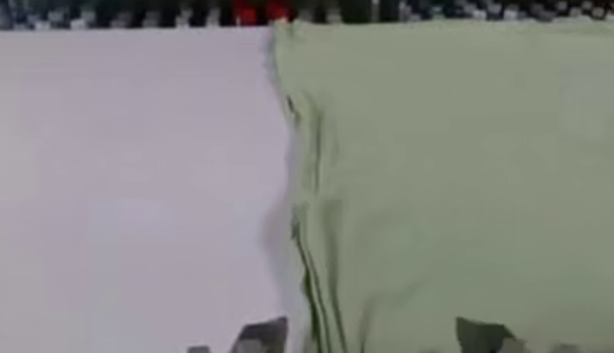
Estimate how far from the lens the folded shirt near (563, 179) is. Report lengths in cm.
36.7cm
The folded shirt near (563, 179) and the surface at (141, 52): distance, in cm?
39.7cm
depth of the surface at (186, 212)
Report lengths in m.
0.338m
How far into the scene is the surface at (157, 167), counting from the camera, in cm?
37.9cm
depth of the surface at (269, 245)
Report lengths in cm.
31.1cm
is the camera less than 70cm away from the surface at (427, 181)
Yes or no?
Yes
